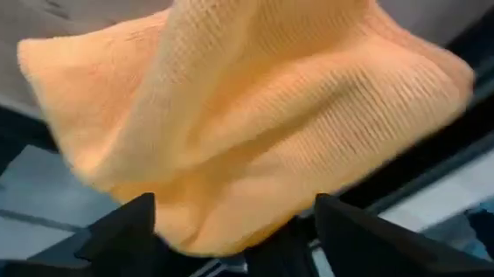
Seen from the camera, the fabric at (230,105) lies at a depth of 11cm.
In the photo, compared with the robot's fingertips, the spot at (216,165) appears higher.
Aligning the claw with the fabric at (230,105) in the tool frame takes 0cm left and 4cm up.
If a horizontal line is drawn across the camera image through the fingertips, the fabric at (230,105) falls above it.
